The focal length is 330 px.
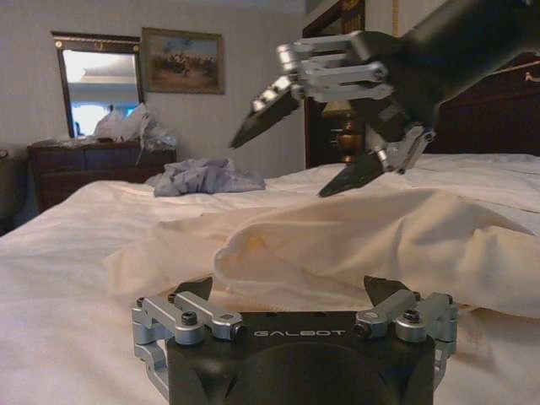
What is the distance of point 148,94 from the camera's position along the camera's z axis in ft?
10.571

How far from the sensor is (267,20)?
11.579 ft

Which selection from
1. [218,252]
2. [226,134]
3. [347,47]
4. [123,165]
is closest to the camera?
[347,47]

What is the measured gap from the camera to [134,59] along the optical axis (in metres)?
3.112

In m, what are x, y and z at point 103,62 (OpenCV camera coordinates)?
(-1.547, -1.324, 3.023)

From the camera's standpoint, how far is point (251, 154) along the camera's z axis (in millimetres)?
3668

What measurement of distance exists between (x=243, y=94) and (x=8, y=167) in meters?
2.184

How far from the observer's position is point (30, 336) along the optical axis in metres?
0.272

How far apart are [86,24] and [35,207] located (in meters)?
1.715

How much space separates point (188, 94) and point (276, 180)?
84.95 inches

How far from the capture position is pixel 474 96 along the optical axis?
1857 mm

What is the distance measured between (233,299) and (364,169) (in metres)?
0.149

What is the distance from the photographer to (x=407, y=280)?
300mm

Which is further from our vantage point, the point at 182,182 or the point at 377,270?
the point at 182,182

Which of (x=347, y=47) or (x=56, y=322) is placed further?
(x=56, y=322)

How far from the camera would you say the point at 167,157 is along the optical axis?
2.927m

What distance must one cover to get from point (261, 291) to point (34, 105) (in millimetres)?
3488

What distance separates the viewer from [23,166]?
8.812ft

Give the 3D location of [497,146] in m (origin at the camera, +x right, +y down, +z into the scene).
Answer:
(1.207, -0.322, 1.771)

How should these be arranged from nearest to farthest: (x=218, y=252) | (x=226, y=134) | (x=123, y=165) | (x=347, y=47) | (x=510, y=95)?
(x=347, y=47) → (x=218, y=252) → (x=510, y=95) → (x=123, y=165) → (x=226, y=134)

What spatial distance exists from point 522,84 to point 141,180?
2.707 metres

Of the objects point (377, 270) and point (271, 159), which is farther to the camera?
point (271, 159)

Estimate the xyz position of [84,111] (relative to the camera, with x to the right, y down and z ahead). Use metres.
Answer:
(-1.717, -0.868, 3.023)
